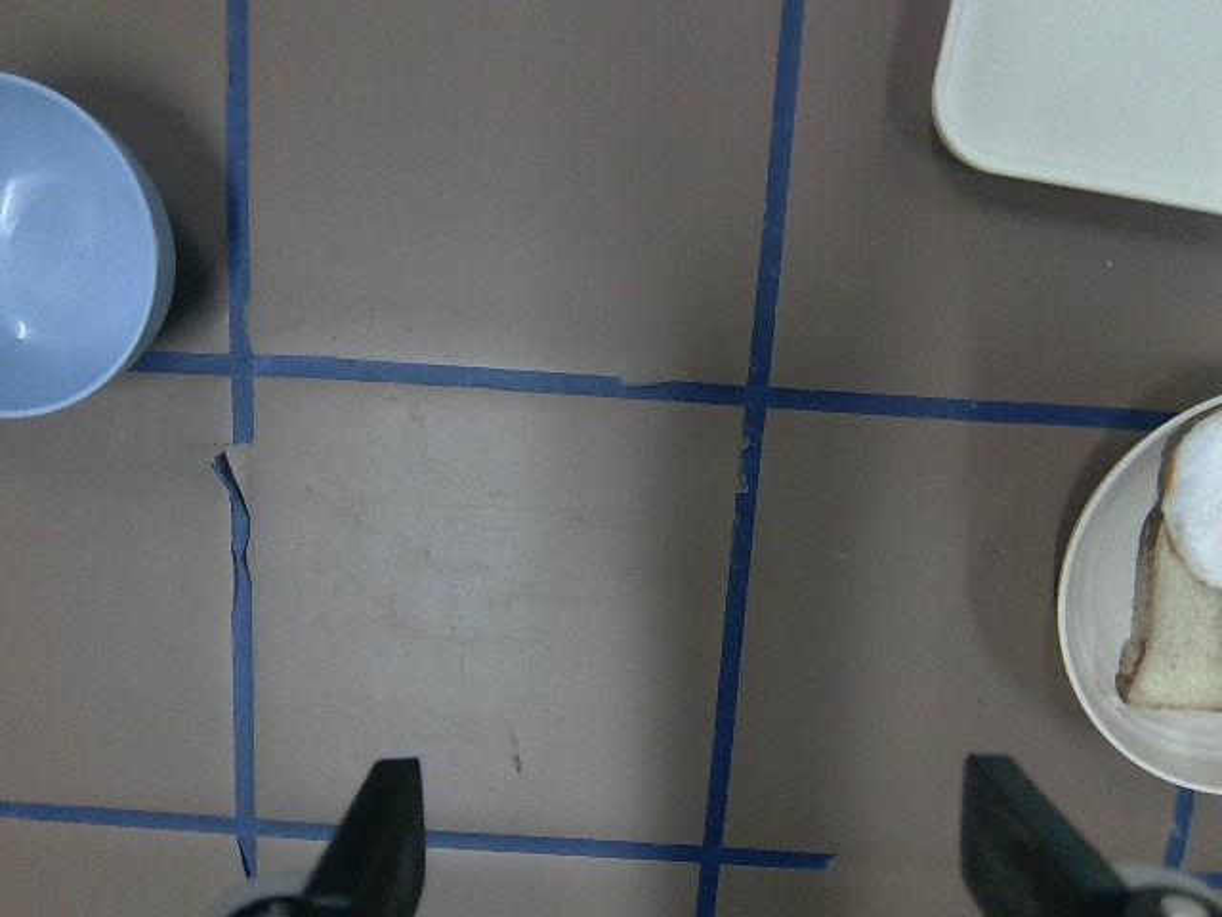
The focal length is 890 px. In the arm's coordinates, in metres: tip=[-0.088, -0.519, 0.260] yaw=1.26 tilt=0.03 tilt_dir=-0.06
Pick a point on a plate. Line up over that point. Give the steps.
Plate: pixel (1173, 744)
Spot straight below the gripper: (642, 506)
Gap right in the picture ≈ 0.258 m
Gap up in the picture ≈ -0.122 m
Picture right, in the arm's axes = (cos(yaw), sin(yaw)) = (cos(1.26), sin(1.26)) = (0.306, 0.952)
Picture up, in the arm's axes = (-sin(yaw), cos(yaw)) = (-0.952, 0.306)
Move = gap right * picture right + gap up * picture up = 0.258 * (0.306, 0.952) + (-0.122) * (-0.952, 0.306) = (0.195, 0.208) m
Target = tip + move = (-0.088, -0.519) + (0.195, 0.208) = (0.107, -0.311) m
Distance to move = sqrt(0.195^2 + 0.208^2) = 0.285 m
Lined up to begin with (within 0.02 m)? 0.285 >= 0.02, so no
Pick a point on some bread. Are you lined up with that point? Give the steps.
Bread: pixel (1169, 669)
Spot straight below the gripper: (642, 506)
Gap right in the picture ≈ 0.249 m
Gap up in the picture ≈ -0.081 m
Picture right, in the arm's axes = (cos(yaw), sin(yaw)) = (cos(1.26), sin(1.26)) = (0.306, 0.952)
Picture up, in the arm's axes = (-sin(yaw), cos(yaw)) = (-0.952, 0.306)
Move = gap right * picture right + gap up * picture up = 0.249 * (0.306, 0.952) + (-0.081) * (-0.952, 0.306) = (0.153, 0.212) m
Target = tip + move = (-0.088, -0.519) + (0.153, 0.212) = (0.065, -0.307) m
Distance to move = sqrt(0.153^2 + 0.212^2) = 0.261 m
Lined up (within 0.02 m)? 0.261 >= 0.02, so no
